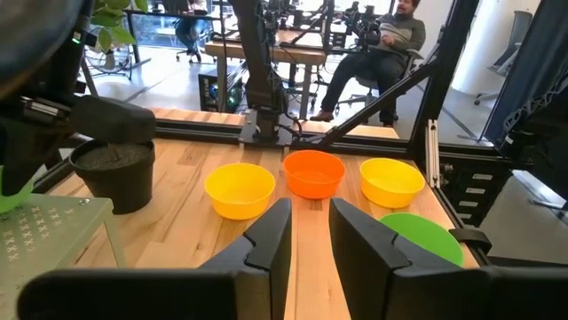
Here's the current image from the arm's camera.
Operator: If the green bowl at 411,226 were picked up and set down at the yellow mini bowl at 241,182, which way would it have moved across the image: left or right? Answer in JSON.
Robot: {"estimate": "left"}
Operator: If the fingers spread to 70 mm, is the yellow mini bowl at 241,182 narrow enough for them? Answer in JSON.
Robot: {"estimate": false}
